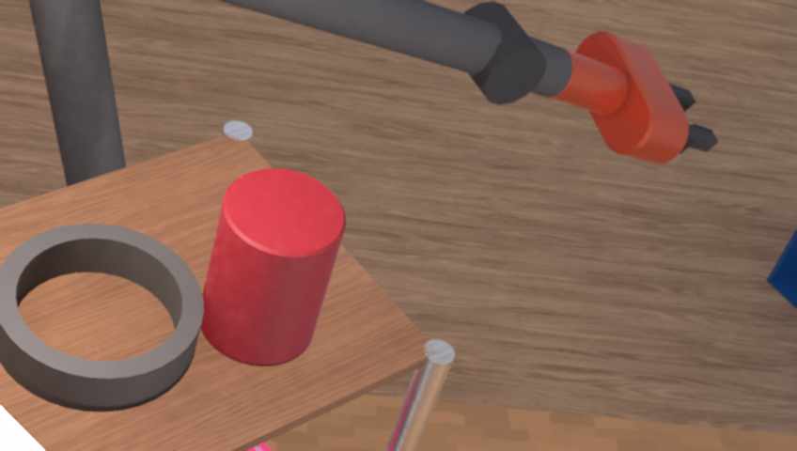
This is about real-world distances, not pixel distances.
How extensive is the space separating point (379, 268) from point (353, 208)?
14.2cm

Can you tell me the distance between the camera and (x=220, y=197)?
81.7 cm

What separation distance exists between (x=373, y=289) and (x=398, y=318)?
22mm

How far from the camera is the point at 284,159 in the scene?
8.959 ft

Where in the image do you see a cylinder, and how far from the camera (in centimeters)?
[271, 266], 69.3 centimeters

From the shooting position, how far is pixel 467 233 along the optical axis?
8.881 ft

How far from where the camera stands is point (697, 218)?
9.467ft

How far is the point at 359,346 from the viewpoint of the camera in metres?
0.77

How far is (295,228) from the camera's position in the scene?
27.55 inches

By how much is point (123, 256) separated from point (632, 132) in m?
0.67

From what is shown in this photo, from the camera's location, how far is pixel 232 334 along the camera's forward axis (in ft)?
2.39

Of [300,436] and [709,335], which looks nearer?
[300,436]

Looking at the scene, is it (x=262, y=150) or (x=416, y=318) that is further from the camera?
(x=262, y=150)

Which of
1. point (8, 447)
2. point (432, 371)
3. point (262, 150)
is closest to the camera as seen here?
point (8, 447)

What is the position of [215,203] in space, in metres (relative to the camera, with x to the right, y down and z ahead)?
(-0.096, -0.012, 0.813)

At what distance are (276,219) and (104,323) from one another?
0.343ft

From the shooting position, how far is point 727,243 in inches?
112.37

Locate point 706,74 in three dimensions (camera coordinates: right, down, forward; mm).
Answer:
(638, -313, 3224)
